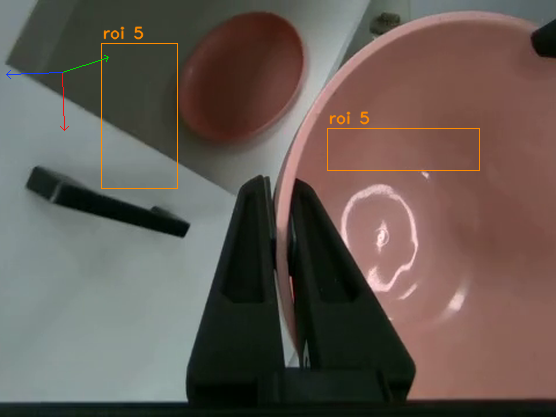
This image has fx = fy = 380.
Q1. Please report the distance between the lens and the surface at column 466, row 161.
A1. The surface at column 466, row 161 appears at a camera distance of 16.5 cm.

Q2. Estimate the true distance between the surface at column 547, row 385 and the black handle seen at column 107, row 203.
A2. The surface at column 547, row 385 and the black handle seen at column 107, row 203 are 20.3 cm apart.

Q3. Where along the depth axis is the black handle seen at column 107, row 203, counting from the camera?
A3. The camera sees the black handle seen at column 107, row 203 at a depth of 18.9 cm.

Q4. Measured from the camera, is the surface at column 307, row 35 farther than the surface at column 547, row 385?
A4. Yes.

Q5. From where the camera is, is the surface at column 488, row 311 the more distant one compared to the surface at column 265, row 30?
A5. No.

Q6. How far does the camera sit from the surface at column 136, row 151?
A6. The surface at column 136, row 151 appears at a camera distance of 20.8 cm.

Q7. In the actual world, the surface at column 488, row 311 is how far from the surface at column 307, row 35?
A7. Measured in 3D, the distance from the surface at column 488, row 311 to the surface at column 307, row 35 is 38.6 cm.

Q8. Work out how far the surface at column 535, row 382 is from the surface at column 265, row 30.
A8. Measured point to point, the surface at column 535, row 382 and the surface at column 265, row 30 are 42.6 cm apart.

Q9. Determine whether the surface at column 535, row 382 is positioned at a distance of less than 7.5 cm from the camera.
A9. No.

